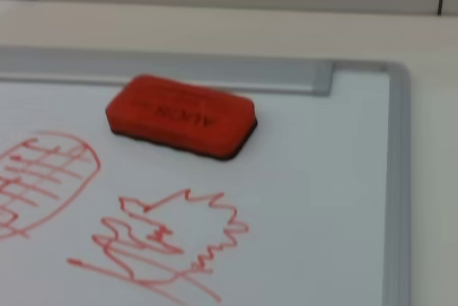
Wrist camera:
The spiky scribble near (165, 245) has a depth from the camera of 18 inches.
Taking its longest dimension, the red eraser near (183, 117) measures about 4 inches.
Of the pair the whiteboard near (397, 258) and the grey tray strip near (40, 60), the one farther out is the grey tray strip.
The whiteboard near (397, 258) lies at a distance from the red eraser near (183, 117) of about 8 inches.
